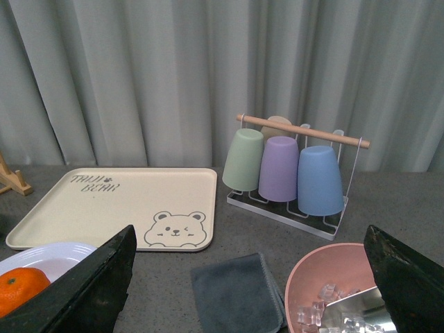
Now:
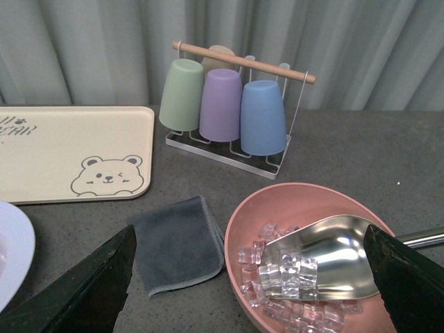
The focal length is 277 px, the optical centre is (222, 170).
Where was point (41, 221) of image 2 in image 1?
hidden
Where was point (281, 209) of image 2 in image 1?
[340, 270]
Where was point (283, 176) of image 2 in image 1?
[341, 237]
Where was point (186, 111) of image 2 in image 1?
[247, 173]
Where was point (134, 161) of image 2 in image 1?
[199, 217]
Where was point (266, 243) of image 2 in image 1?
[326, 304]
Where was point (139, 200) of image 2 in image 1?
[202, 253]
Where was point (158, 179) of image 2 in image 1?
[219, 234]
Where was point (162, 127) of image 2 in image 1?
[224, 187]
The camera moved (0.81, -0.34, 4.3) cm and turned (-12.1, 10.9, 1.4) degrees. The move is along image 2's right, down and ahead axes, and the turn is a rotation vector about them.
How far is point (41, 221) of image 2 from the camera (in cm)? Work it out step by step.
Same point in image 1: hidden, so can't triangulate
Depth by eye ≈ 40.0 cm
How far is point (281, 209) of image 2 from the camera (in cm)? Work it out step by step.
Same point in image 1: (340, 270)
Lens distortion: small
Without the rotation = (340, 270) rotated by (12.1, -10.9, -1.4) degrees = (279, 202)
Shift in y = 202 − 209 = -7 px, too small to triangulate
Depth by eye ≈ 37.8 cm
